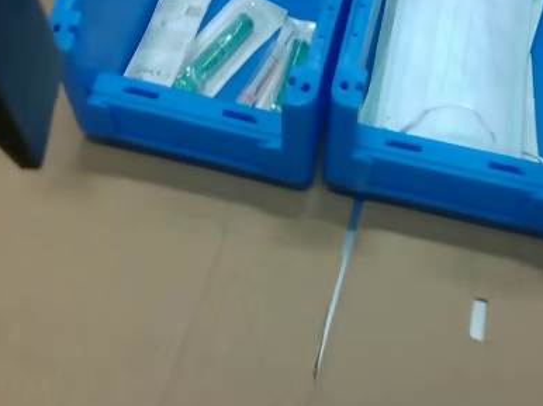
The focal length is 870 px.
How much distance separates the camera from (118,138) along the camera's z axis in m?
0.543

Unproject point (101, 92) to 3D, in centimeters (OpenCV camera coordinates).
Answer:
(-9.8, -6.5, 50.8)

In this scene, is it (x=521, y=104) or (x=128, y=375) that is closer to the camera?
(x=128, y=375)

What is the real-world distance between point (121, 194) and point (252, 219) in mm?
81

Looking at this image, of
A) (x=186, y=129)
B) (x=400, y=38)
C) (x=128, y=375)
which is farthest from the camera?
(x=400, y=38)

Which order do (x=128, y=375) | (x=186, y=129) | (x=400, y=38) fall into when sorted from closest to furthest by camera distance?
1. (x=128, y=375)
2. (x=186, y=129)
3. (x=400, y=38)

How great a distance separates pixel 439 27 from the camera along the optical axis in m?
0.583

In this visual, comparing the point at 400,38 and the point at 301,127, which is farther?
the point at 400,38

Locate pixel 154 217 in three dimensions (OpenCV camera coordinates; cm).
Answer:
(-7.0, 0.8, 52.7)

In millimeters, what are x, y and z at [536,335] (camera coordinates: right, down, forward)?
(150, 75, 488)

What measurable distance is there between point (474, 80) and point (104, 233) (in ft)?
0.835

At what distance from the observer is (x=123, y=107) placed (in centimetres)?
50.9

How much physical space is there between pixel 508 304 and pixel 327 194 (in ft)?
0.420

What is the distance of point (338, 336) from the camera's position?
48.3 centimetres

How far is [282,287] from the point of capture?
0.501m

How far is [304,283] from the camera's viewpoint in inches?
19.81

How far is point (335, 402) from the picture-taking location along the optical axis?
0.459 m

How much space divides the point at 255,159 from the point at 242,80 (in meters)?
0.079

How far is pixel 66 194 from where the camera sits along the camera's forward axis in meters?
0.535

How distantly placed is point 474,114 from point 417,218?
0.078 metres

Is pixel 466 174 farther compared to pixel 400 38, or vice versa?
pixel 400 38

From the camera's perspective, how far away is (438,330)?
0.487 metres

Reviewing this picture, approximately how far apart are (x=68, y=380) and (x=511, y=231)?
0.886ft
